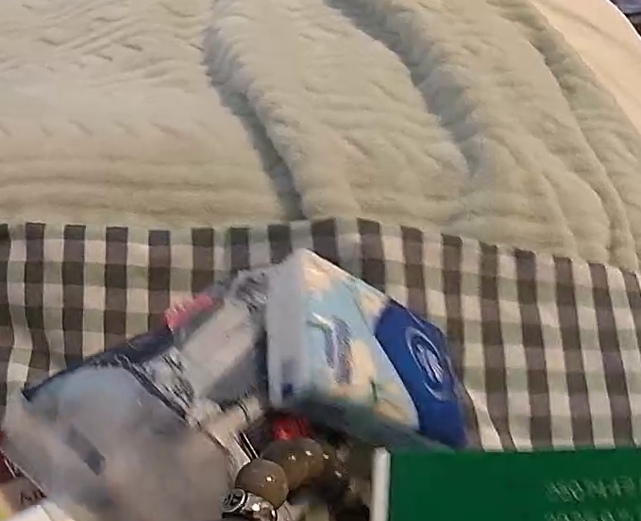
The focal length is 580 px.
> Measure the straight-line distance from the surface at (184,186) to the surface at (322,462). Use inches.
6.1
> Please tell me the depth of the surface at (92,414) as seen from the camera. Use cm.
12.7
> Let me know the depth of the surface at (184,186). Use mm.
262
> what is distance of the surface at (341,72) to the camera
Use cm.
32.2
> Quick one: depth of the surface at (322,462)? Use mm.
152
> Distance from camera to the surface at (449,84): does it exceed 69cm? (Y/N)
N.
